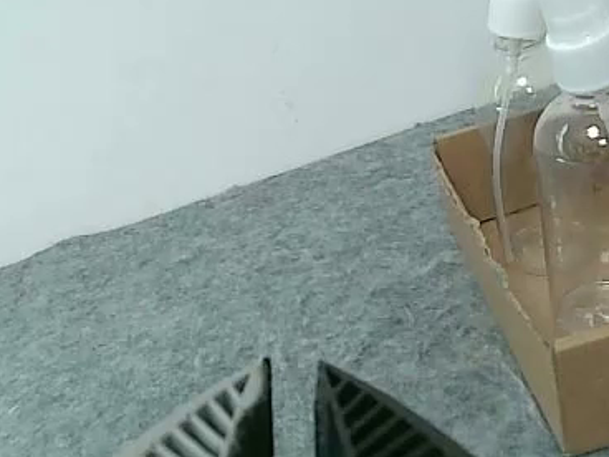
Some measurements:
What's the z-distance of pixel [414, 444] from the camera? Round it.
10 cm
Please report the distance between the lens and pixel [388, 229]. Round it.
40 cm
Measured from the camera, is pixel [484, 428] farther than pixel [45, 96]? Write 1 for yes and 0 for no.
0
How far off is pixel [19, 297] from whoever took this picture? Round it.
45 cm
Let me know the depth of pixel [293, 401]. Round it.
31 cm
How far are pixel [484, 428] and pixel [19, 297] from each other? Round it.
30 cm
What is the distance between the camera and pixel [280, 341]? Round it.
35 cm
